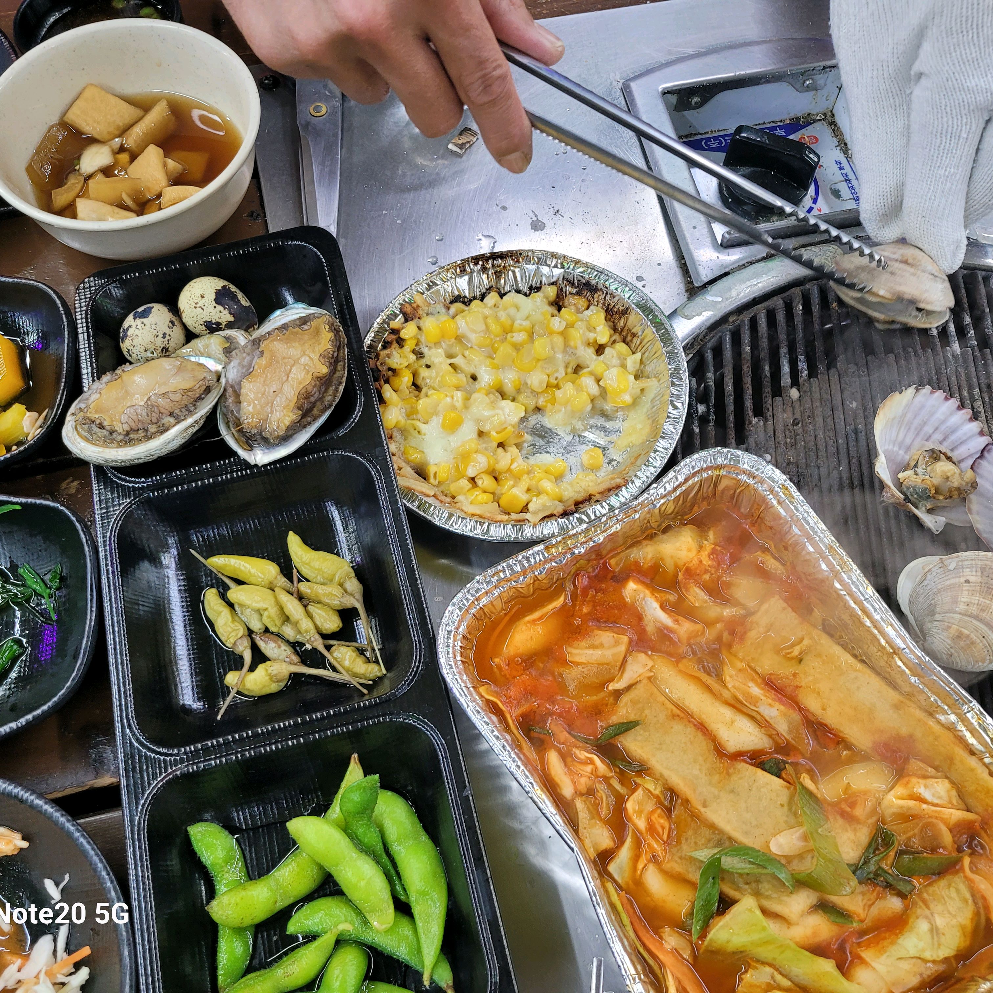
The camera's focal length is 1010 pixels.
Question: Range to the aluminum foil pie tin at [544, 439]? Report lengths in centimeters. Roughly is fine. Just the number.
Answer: 45

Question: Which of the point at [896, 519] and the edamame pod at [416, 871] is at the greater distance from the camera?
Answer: point at [896, 519]

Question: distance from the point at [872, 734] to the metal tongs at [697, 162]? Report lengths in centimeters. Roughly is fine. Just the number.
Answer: 23

